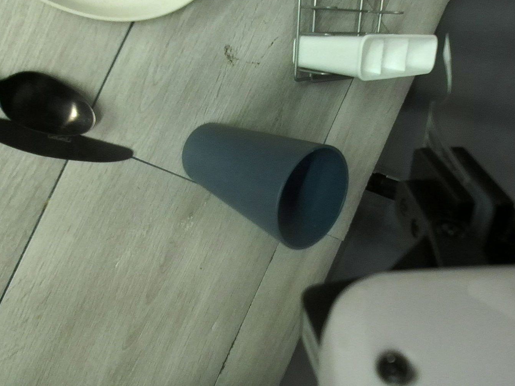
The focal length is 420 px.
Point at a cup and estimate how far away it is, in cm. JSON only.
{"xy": [245, 174], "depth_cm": 32.1}
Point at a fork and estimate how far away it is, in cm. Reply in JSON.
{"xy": [447, 66], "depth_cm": 72.0}
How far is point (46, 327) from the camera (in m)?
0.363
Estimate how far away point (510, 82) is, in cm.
65.4
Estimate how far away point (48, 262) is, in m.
0.348
